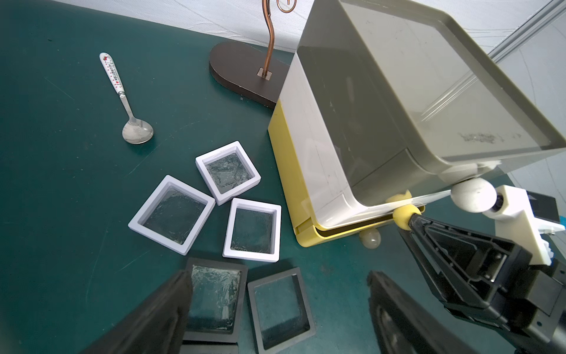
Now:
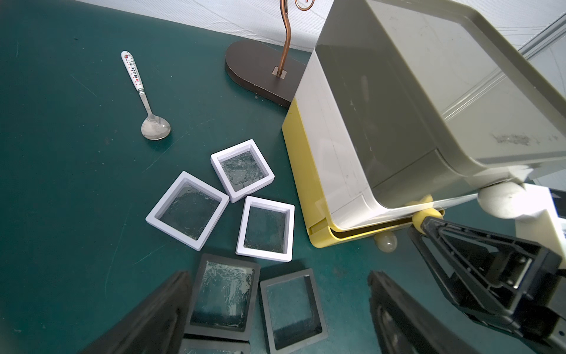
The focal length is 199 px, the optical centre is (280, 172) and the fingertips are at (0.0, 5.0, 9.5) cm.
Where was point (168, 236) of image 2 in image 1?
[152, 241]
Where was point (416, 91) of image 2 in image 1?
[388, 93]
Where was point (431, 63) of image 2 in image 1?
[405, 65]
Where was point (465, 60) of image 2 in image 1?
[438, 62]
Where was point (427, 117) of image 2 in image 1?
[398, 118]
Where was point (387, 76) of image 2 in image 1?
[363, 78]
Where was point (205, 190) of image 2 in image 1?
[190, 194]
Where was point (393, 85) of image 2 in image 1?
[368, 87]
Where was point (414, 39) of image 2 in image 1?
[389, 42]
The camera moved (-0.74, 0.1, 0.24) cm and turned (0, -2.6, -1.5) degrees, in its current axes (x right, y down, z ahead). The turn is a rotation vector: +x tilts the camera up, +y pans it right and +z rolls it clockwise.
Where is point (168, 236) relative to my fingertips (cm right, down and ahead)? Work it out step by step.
Match in image 1: (152, 241)
Lens distortion: small
With the camera's turn undone = (152, 241) rotated by (0, 2.6, 1.5) degrees = (163, 236)
Disparity in x = 163 − 168 = -5 px, too small to triangulate
Estimated depth ≈ 23.5 cm
Right of the camera ≈ -13.3 cm
Down from the camera ≈ 7.1 cm
From the fingertips = (right, down, depth) − fingertips = (-13.3, 7.1, 23.5) − (0.0, 5.0, 9.5) = (-13.3, 2.1, 14.0) cm
Is that point where the fingertips would close? no
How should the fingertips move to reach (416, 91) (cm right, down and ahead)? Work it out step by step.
Match in image 1: (388, 93)
Lens distortion: small
With the camera's turn undone = (388, 93) rotated by (0, 2.6, 1.5) degrees = (402, 94)
Disparity in x = 402 − 416 = -14 px
Pixels from centre = 402 − 280 = 122 px
Depth = (focal length × move right − pixels from centre × move ahead) ÷ disparity = (199 × (-0.74) − 122 × 0.24) ÷ (-14) = (-147.26 − 29.28) ÷ (-14) = -176.54 ÷ (-14) = 12.6 cm
Right of the camera ≈ 8.7 cm
Down from the camera ≈ -4.8 cm
From the fingertips = (right, down, depth) − fingertips = (8.7, -4.8, 12.6) − (0.0, 5.0, 9.5) = (8.7, -9.8, 3.1) cm
Is that point where the fingertips would close? no
